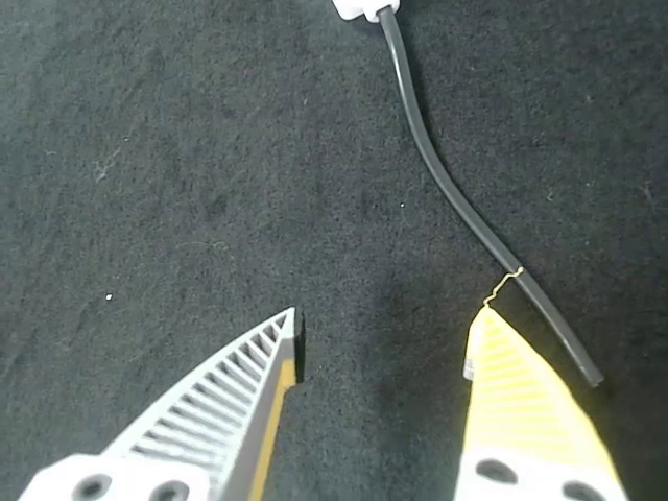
What's the depth to the surface at (472, 151)? Use inches.
6.0

Need depth of the surface at (215, 364) from the camera. Use inches.
4.0

what depth is the surface at (80, 134) at
Use inches.
8.2

please estimate depth for the surface at (549, 397)
Use inches.
3.6

Say which is more distant from the camera: the surface at (299, 38) or the surface at (630, 280).
surface at (299, 38)

Distance from the surface at (80, 134) to the surface at (549, 397)? Use inches.
8.0

